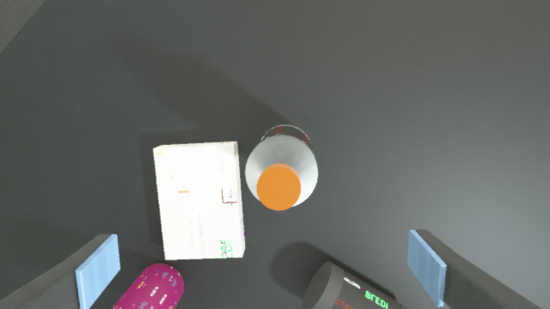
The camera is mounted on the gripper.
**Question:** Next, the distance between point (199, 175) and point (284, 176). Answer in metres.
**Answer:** 0.172 m

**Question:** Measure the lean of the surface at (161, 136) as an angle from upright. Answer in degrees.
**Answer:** 90 degrees

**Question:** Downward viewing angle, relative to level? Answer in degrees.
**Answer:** 80 degrees

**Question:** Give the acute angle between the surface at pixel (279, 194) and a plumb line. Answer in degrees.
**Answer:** 90 degrees

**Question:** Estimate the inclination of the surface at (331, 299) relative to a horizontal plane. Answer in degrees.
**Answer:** 17 degrees

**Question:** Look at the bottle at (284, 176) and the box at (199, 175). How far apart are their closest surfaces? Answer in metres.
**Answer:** 0.023 m

